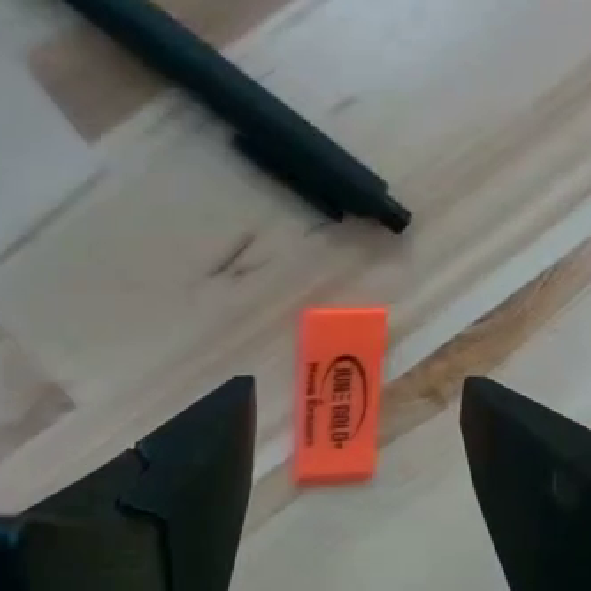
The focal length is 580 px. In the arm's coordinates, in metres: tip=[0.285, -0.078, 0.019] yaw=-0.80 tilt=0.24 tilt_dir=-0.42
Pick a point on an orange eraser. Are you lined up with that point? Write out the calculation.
Orange eraser: at (342, 342)
Where the gripper would land: (331, 354)
Gap right in the picture ~ 0.003 m
Gap up in the picture ~ 0.003 m
Picture right, in the arm's axes = (cos(yaw), sin(yaw)) = (cos(-0.80), sin(-0.80)) = (0.697, -0.717)
Picture up, in the arm's axes = (-sin(yaw), cos(yaw)) = (0.717, 0.697)
Move = gap right * picture right + gap up * picture up = 0.003 * (0.697, -0.717) + 0.003 * (0.717, 0.697) = (0.004, 0.000) m
Goal = tip + move = (0.285, -0.078) + (0.004, 0.000) = (0.289, -0.078) m
Length of the move = sqrt(0.004**2 + 0.000**2) = 0.004 m
Lined up (within 0.02 m)? 0.004 < 0.02, so yes
